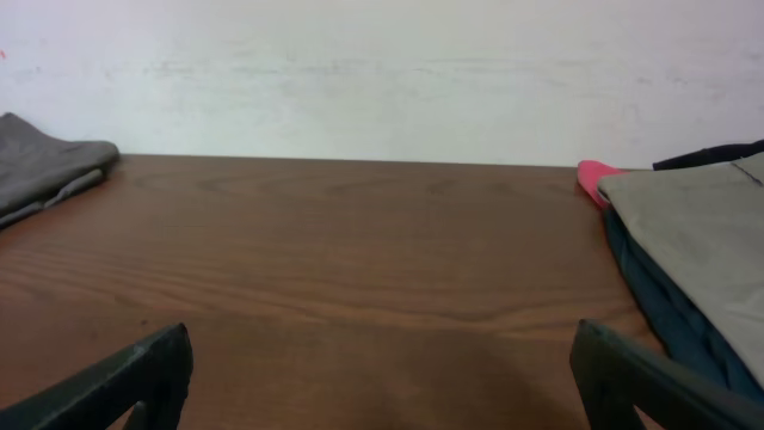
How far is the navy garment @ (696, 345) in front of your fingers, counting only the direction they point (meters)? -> 0.144 m
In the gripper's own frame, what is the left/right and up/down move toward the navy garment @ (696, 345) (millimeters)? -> 231 mm to the right, 133 mm down
